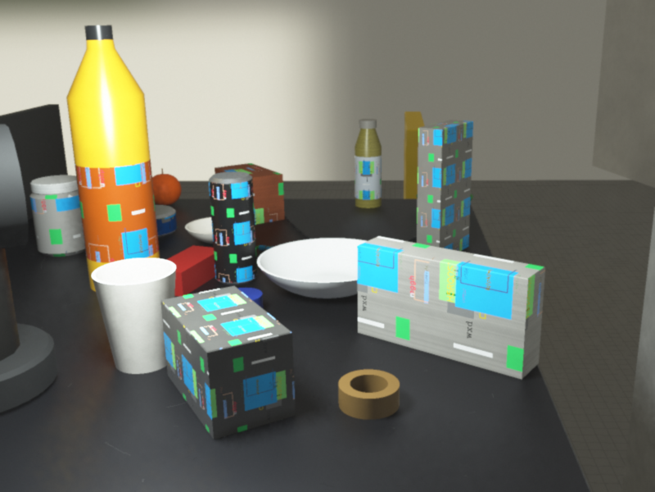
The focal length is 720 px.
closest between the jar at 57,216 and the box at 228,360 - The box
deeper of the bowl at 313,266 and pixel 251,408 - The bowl at 313,266
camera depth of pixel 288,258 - 92.2 cm
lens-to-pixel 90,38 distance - 81.3 cm
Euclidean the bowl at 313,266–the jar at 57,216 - 37.1 cm
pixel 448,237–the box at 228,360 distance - 49.2 cm
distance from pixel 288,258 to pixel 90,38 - 35.0 cm
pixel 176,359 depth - 62.4 cm
